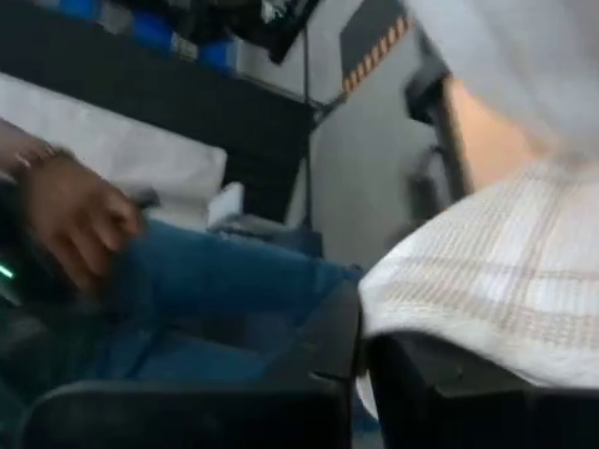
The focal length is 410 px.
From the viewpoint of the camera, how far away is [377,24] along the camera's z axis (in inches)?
76.27

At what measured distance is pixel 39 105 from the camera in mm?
1849

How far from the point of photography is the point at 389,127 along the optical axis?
172.1 cm

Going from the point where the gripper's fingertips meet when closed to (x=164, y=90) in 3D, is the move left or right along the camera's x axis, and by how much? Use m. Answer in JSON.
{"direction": "left", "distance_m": 0.678}

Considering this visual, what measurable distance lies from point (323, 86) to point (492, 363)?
2.47 m

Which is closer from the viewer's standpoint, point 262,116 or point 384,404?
point 384,404

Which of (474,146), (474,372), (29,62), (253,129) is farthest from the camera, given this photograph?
(253,129)

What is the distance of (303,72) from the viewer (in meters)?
2.71

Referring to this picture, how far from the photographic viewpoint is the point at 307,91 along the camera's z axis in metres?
2.58

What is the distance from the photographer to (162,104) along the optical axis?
2033 mm

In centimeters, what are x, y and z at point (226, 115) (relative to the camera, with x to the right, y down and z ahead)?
(-37.9, -57.3, 215.2)

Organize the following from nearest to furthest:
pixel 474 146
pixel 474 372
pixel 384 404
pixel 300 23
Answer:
pixel 474 372 < pixel 384 404 < pixel 474 146 < pixel 300 23

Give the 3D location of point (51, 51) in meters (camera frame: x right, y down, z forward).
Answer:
(-1.091, -0.763, 1.847)

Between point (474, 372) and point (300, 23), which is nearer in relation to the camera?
point (474, 372)

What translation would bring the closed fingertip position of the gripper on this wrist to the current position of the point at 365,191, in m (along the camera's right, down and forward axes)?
(0.283, -0.169, 1.723)

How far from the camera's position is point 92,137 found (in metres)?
1.94

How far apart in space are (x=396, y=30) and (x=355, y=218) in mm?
871

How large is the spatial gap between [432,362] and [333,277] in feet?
2.62

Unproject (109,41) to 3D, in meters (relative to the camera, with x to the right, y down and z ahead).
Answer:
(-0.877, -0.845, 1.919)

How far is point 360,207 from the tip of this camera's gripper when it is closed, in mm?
1758

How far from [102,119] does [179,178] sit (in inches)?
17.00

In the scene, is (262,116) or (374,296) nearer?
(374,296)

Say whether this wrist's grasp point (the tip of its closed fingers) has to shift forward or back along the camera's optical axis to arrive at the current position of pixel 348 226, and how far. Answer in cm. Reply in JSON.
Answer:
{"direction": "forward", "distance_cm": 179.9}

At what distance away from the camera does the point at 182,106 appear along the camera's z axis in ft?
6.78

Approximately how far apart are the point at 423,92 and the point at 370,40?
1.87m

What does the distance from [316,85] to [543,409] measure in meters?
2.60

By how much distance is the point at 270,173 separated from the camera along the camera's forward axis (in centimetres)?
230.1
